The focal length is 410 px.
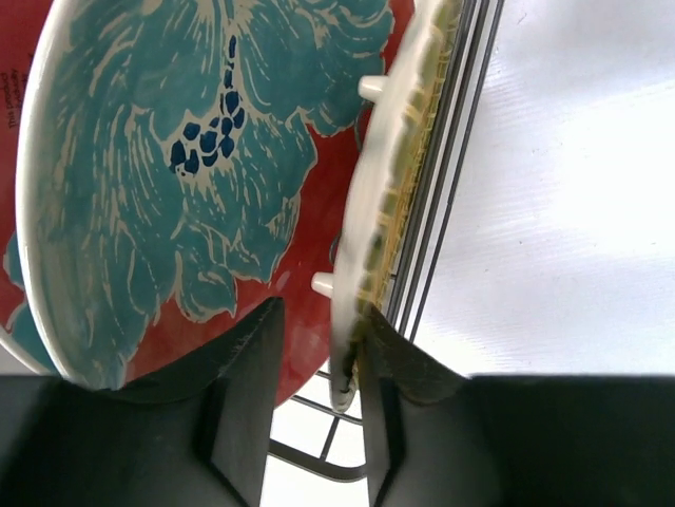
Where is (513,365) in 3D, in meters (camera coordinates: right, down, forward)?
(0.133, 0.079, 0.304)

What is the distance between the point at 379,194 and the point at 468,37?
220 millimetres

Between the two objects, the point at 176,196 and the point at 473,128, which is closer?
the point at 176,196

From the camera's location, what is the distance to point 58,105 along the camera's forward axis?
8.4 cm

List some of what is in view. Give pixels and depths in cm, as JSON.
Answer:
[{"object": "tan woven bowl", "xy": [364, 210], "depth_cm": 11.5}, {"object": "dish rack", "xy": [450, 160], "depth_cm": 29.0}, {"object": "red-and-teal bowl", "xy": [159, 190], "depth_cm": 12.4}]

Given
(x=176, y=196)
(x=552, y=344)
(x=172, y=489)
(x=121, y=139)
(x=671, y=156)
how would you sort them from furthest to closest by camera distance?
1. (x=552, y=344)
2. (x=671, y=156)
3. (x=176, y=196)
4. (x=121, y=139)
5. (x=172, y=489)

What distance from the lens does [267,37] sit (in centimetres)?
14.2

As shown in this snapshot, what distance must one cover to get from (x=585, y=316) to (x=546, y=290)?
0.030 metres

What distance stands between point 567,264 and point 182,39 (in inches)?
10.56

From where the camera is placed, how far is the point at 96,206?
10.4cm

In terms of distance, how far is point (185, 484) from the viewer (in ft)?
0.213

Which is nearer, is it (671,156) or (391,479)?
(391,479)

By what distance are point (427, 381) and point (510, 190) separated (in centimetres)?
24.1

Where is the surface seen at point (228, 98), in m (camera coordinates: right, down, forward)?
(-0.035, -0.054, 0.138)

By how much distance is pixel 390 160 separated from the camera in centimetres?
10.9

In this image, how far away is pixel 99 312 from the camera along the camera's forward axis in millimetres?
111

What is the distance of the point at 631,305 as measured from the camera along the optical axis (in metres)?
0.270

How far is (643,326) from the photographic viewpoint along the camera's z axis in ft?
0.887
